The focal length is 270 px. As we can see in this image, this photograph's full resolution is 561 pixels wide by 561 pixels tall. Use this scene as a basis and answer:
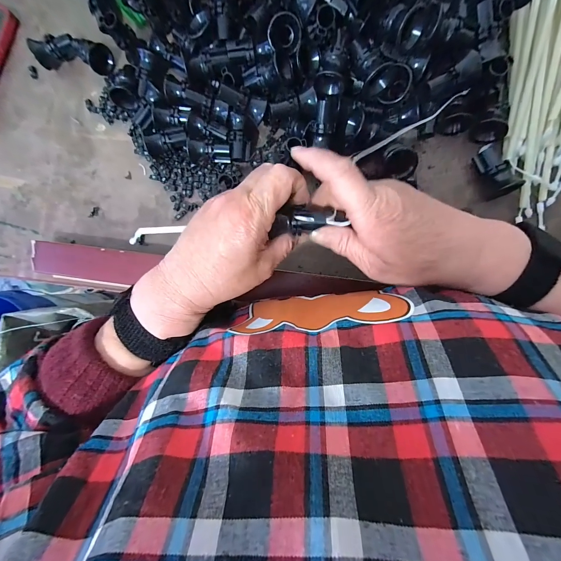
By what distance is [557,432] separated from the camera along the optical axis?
110 mm

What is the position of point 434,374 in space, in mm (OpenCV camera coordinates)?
(78, 47, 137)

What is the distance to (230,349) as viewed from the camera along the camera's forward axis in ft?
0.566

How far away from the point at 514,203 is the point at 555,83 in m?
0.105

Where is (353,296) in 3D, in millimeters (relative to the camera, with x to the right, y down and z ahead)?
(57, 12, 213)

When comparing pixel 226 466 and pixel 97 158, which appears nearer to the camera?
pixel 226 466

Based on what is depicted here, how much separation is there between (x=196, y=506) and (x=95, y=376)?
0.405 feet

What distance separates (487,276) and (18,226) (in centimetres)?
51.7

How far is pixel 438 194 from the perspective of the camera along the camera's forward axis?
291 millimetres

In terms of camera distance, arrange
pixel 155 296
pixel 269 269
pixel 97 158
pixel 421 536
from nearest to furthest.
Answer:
pixel 421 536 → pixel 155 296 → pixel 269 269 → pixel 97 158

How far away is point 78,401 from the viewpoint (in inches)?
7.26

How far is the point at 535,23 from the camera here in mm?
241

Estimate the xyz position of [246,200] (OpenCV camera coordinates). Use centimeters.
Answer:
(-2.3, -5.3, 17.9)

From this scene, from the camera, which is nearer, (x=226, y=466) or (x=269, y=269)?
(x=226, y=466)

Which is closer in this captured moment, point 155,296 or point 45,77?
point 155,296

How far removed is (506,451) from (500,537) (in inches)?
1.18

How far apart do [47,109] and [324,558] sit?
20.34 inches

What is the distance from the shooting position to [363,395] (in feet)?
0.455

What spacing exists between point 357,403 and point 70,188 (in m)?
0.412

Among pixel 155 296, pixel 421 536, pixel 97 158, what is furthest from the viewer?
pixel 97 158

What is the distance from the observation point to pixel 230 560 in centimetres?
10.0

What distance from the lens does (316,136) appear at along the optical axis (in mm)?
270

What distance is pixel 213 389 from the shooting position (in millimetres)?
150
